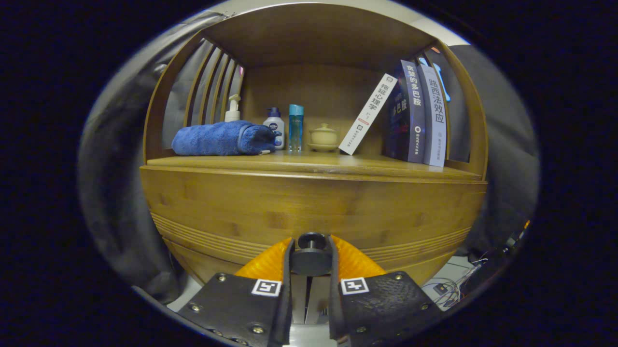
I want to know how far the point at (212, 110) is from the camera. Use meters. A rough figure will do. ~0.31m
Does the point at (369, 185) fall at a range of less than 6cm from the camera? No
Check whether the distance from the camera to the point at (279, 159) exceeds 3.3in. Yes
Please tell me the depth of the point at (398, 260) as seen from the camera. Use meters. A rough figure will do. ~0.16m
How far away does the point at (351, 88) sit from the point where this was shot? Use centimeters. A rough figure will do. ~43cm
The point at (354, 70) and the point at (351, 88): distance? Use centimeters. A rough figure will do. ~10cm
